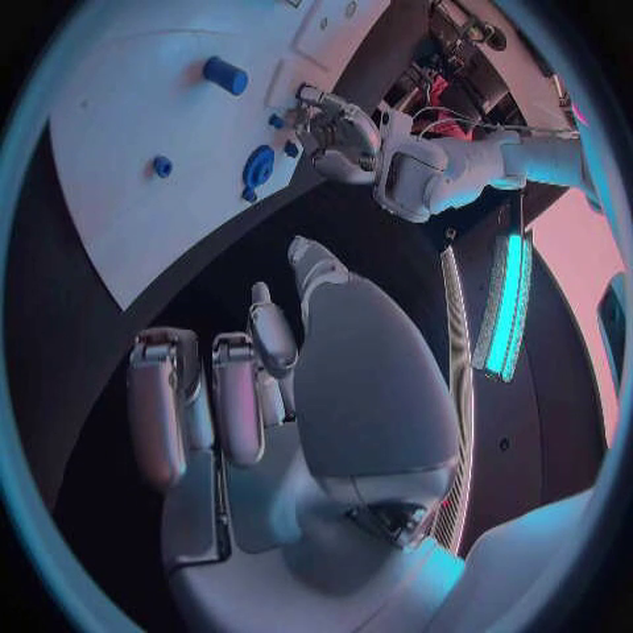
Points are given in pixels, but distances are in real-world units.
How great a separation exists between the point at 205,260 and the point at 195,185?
166 millimetres

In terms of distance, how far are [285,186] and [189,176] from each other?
0.296 m

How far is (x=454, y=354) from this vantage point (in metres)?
1.304

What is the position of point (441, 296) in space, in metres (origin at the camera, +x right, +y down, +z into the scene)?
(1.414, -0.182, 1.631)

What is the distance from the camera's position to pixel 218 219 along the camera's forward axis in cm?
24.6

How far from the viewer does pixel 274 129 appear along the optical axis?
8.13 inches

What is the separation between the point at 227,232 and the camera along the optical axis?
1.040ft

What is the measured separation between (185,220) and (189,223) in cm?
1.0

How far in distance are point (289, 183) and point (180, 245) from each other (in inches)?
12.31

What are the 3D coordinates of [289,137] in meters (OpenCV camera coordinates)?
(-0.038, -0.252, 0.252)

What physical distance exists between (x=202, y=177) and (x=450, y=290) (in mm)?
2315

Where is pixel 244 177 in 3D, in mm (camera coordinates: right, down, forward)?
(-100, -168, 226)

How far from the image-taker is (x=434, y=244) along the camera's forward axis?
210.8cm

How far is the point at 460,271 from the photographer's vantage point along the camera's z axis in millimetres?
1672

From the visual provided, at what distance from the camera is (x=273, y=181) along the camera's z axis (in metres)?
0.321

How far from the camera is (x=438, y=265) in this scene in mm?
1902

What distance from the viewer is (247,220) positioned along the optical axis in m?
0.359
